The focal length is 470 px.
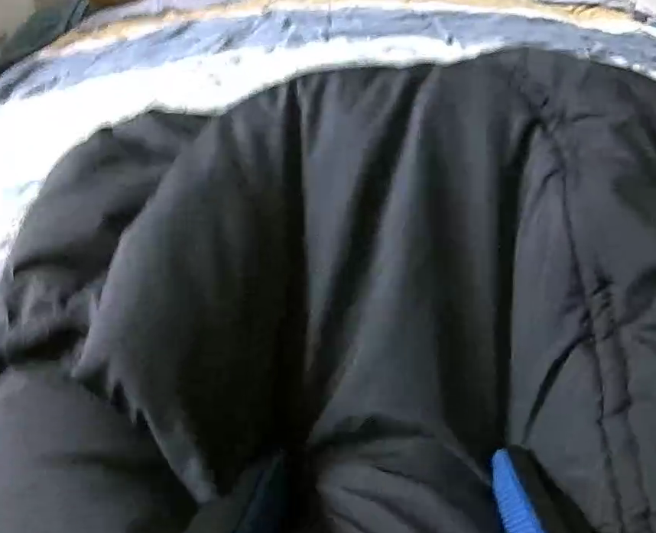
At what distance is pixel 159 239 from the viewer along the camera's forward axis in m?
0.13

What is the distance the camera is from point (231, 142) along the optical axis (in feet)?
0.52

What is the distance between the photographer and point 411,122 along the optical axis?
0.517 feet

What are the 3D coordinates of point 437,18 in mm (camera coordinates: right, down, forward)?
(183, -464, 771)

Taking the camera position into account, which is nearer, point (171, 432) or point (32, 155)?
point (171, 432)

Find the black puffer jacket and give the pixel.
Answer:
(433,295)

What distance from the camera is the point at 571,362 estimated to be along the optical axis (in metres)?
0.11

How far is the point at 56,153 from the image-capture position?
0.43 m

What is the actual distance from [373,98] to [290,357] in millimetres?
96

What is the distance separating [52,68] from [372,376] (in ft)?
3.36

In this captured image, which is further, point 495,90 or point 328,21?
point 328,21

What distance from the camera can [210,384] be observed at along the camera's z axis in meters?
0.12

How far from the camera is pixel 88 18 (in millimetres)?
1175

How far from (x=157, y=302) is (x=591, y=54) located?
0.78m

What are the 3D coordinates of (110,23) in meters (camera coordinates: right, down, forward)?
(-0.615, -0.689, 1.088)

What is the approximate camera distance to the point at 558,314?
0.12m

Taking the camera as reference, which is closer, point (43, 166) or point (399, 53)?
point (43, 166)

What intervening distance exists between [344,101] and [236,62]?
1.592 feet
